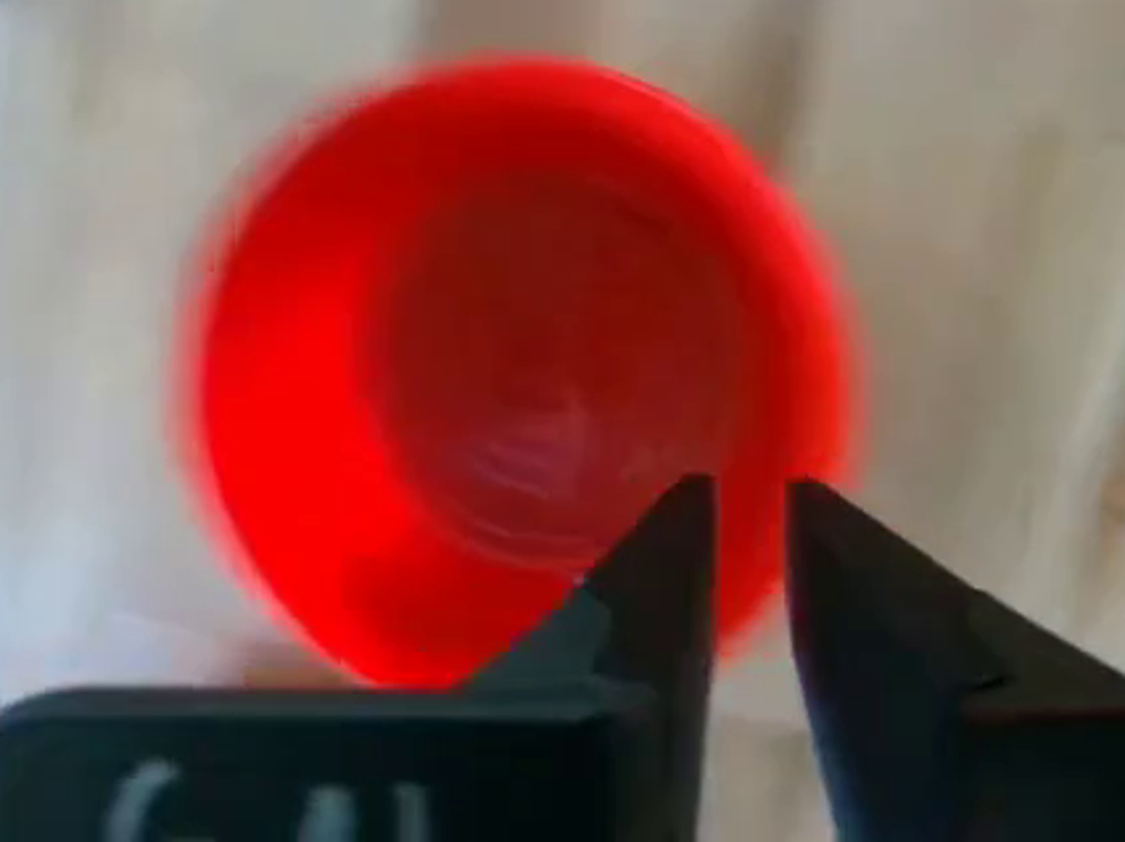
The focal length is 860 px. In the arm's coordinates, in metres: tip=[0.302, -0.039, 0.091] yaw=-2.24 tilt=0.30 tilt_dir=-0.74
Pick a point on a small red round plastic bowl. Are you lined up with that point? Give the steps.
Small red round plastic bowl: at (516, 325)
Going straight down, the gripper lands at: (725, 445)
Error right in the image ~ -0.045 m
Error up in the image ~ 0.026 m
Image right, in the arm's axes = (cos(yaw), sin(yaw)) = (cos(-2.24), sin(-2.24)) = (-0.620, -0.784)
Image up, in the arm's axes = (-sin(yaw), cos(yaw)) = (0.784, -0.620)
Move = error right * image right + error up * image up = -0.045 * (-0.620, -0.784) + 0.026 * (0.784, -0.620) = (0.048, 0.019) m
New position = tip + move = (0.302, -0.039) + (0.048, 0.019) = (0.350, -0.020) m
Length of the move = sqrt(0.048**2 + 0.019**2) = 0.052 m
Lined up (within 0.02 m)? 0.052 >= 0.02, so no
